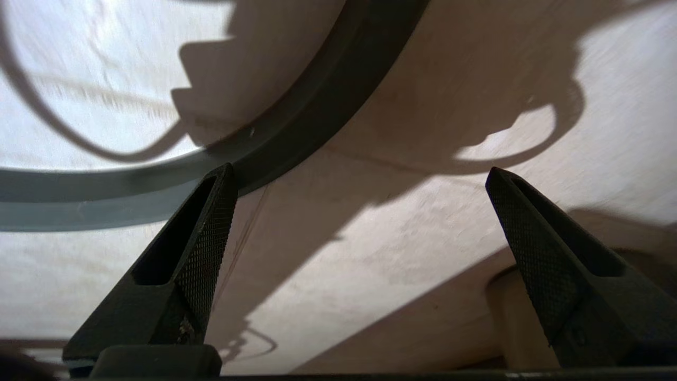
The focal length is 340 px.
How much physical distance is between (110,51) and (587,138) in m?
0.19

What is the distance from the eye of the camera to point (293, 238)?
0.21m

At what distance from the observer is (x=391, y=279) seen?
0.27 meters

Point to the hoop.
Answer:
(296, 137)

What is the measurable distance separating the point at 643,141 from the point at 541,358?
16.0 centimetres

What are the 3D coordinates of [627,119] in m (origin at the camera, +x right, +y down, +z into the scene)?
(0.125, -0.031, 0.146)

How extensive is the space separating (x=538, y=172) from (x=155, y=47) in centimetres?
17.6

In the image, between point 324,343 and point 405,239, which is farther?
point 324,343

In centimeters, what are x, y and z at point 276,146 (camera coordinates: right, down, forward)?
(-2.4, -1.6, 12.5)

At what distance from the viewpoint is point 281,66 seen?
11.6 cm

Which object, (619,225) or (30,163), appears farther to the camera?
(619,225)

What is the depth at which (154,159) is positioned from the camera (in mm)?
148

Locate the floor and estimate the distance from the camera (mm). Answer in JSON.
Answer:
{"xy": [359, 169], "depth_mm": 162}

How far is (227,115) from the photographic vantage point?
130 millimetres

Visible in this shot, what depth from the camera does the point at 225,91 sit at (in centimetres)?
12.2

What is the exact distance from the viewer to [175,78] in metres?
0.12

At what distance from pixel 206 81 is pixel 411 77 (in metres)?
0.07

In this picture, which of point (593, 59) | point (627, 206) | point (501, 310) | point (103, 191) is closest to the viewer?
point (593, 59)

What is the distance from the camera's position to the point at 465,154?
6.22 inches
